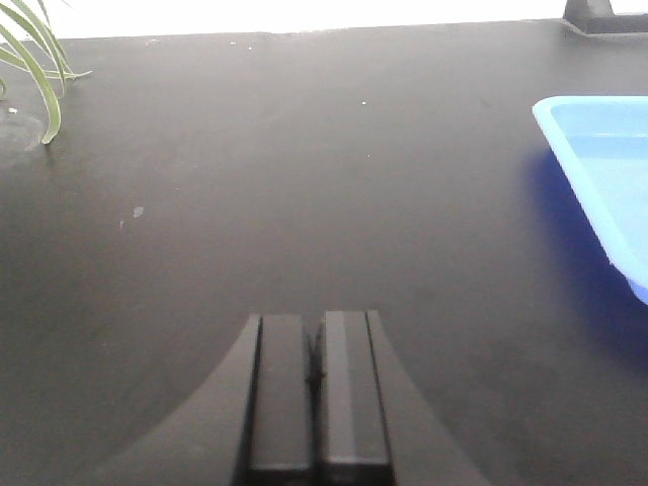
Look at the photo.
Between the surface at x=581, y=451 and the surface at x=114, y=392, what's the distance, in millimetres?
around 226 mm
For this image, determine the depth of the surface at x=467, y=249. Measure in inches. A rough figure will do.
around 13 in
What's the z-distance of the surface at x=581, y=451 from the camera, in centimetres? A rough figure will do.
around 22 cm
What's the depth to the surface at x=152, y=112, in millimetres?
around 549 mm
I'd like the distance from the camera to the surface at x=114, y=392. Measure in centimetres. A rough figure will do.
around 26 cm
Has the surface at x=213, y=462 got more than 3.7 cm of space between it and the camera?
yep
